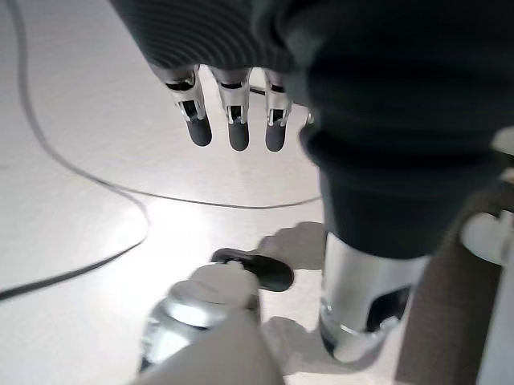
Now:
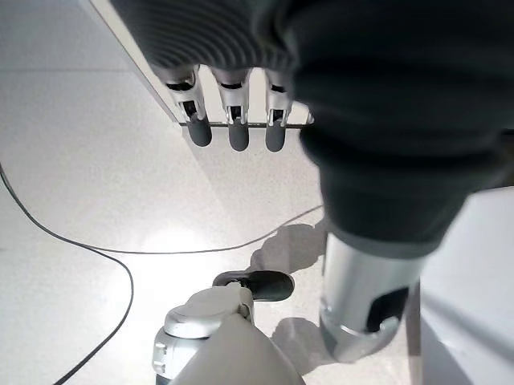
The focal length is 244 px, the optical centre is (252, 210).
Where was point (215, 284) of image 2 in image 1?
[215, 257]
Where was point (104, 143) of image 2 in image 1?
[134, 82]
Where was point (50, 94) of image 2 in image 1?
[89, 17]
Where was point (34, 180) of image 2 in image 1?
[55, 104]
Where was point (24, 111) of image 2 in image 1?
[60, 29]
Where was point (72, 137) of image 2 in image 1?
[102, 68]
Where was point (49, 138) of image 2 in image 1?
[79, 64]
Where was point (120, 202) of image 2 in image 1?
[136, 149]
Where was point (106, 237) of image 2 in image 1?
[114, 180]
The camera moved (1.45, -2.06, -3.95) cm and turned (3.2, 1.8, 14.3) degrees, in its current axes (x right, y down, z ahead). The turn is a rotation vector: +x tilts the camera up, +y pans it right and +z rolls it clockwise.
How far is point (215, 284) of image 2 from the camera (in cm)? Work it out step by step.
Same point in image 1: (215, 257)
Lens distortion: small
Corrected for the turn = (215, 257) rotated by (-3.2, -1.8, -14.3) degrees = (221, 280)
Disparity in x = 221 − 215 = 6 px, too small to triangulate
Depth by eye ≈ 60.0 cm
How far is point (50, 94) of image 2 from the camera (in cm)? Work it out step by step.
Same point in image 1: (89, 17)
Lens distortion: too large to triangulate
Depth by eye ≈ 69.5 cm
